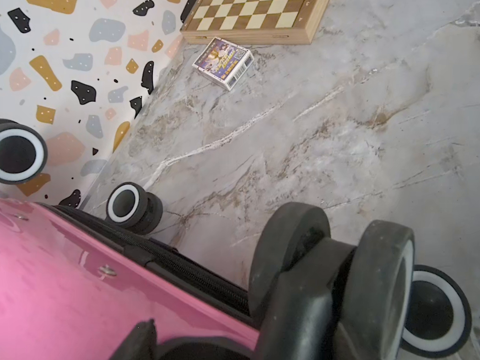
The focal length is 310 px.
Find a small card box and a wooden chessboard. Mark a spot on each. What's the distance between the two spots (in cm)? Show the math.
Small card box: pixel (222, 63), depth ≈ 45.8 cm
Wooden chessboard: pixel (262, 2), depth ≈ 45.5 cm
Difference across the image ≈ 10.2 cm
Depth difference = 45.8 − 45.5 = 0.3 cm
Straight-line distance = √(difference across the image² + depth difference²) = √(10.2² + 0.3²) = 10.2 cm
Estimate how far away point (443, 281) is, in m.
0.23
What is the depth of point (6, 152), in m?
0.27
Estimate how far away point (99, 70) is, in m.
0.51
